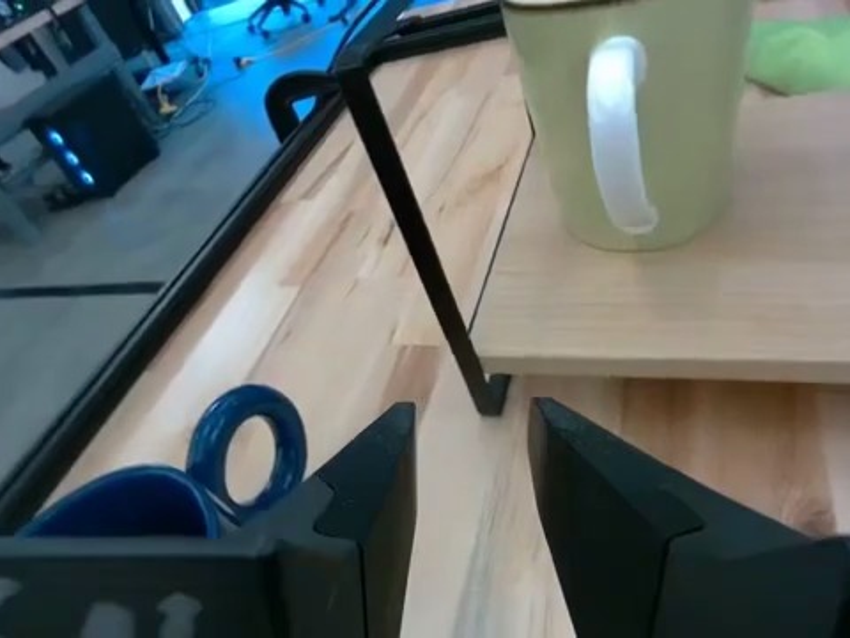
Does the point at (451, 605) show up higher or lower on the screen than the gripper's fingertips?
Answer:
Lower.
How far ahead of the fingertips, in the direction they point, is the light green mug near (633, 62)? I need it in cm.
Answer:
Around 10.8 cm.
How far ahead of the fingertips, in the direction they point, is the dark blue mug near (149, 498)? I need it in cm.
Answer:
Around 8.1 cm.
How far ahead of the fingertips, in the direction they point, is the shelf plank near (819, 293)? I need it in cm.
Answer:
Around 11.9 cm.
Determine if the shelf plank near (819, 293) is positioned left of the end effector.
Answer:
No.
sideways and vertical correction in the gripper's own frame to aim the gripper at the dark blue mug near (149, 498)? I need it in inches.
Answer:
Left 4.3 in and down 3.1 in.
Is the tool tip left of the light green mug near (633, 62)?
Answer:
Yes.
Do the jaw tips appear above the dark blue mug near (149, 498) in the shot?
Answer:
Yes.
